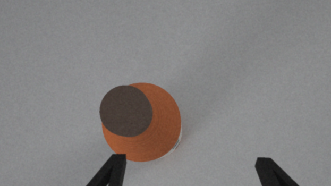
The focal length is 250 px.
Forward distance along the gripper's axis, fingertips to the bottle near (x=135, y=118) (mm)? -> approx. 52 mm
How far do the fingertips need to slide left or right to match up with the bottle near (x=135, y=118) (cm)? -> left: 2.8 cm
